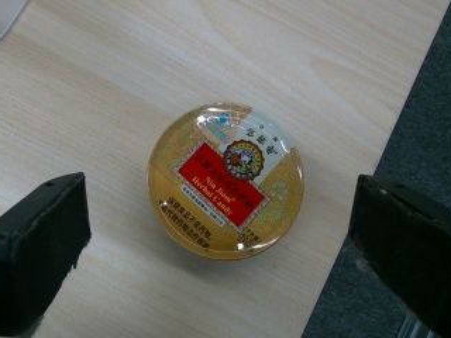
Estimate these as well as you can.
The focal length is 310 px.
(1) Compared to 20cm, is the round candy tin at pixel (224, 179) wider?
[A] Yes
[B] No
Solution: [B] No
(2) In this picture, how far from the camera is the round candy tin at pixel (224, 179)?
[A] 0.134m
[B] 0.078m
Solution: [A] 0.134m
